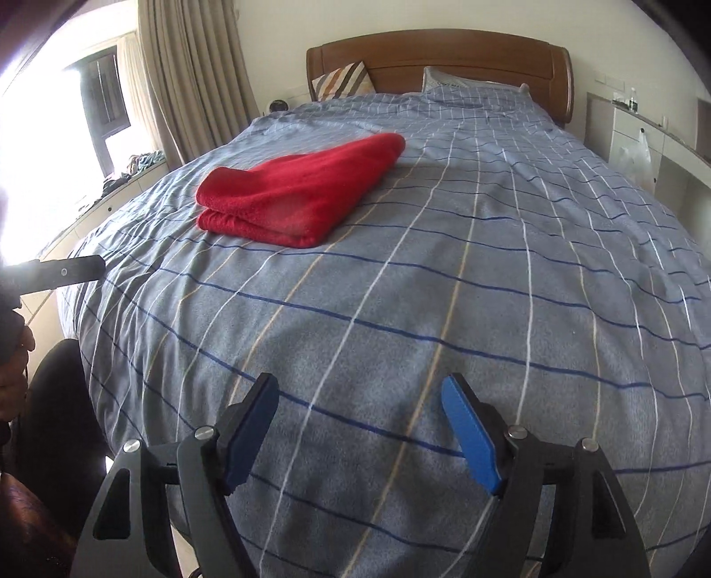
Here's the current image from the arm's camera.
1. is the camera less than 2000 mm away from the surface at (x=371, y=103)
Yes
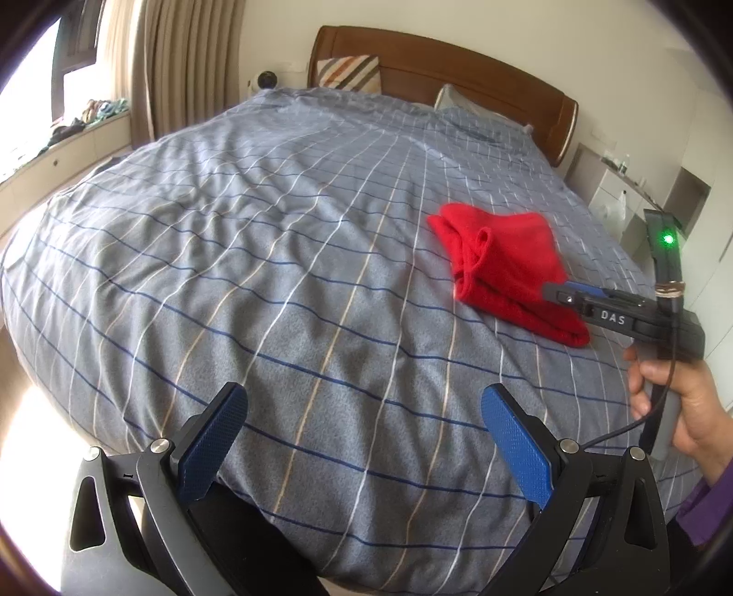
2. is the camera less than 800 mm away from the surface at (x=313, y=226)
Yes
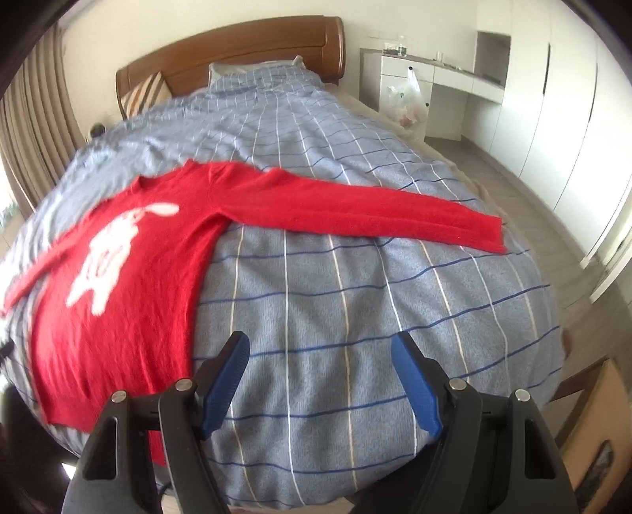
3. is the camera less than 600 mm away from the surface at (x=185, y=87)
No
